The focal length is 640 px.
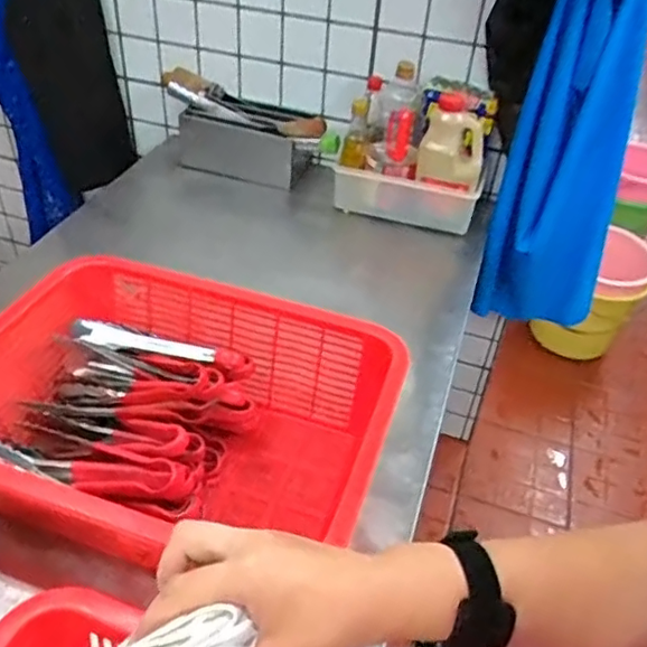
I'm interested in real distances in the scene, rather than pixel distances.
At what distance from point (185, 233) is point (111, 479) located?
27.05 inches

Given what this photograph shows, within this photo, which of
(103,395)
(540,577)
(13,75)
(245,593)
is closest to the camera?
(245,593)

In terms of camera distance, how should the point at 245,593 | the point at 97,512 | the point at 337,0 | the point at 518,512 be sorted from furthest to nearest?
the point at 518,512, the point at 337,0, the point at 97,512, the point at 245,593

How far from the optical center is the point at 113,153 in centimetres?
157.2

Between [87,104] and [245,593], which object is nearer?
[245,593]

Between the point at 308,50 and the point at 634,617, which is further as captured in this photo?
the point at 308,50

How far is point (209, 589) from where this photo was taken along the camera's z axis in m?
0.365

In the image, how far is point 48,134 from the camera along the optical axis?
1547mm

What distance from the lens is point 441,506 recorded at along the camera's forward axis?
1694 millimetres

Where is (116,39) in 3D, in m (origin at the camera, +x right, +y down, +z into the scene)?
(-0.453, -0.622, 1.403)

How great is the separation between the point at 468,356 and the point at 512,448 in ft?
1.227

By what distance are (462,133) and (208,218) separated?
1.681 ft

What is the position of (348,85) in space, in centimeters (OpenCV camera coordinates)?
(5.0, -47.5, 128.2)

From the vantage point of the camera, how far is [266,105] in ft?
4.482

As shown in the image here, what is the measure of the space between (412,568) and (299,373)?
1.565 ft

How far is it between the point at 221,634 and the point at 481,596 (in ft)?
0.503

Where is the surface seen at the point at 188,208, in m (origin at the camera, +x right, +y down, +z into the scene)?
(-0.268, -0.228, 1.273)

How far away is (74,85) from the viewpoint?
148.6cm

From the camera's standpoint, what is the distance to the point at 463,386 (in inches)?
66.29

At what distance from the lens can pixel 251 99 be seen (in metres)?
1.385

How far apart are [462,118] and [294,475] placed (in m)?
0.683

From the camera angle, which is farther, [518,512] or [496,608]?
[518,512]

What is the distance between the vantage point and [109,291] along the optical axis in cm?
86.0
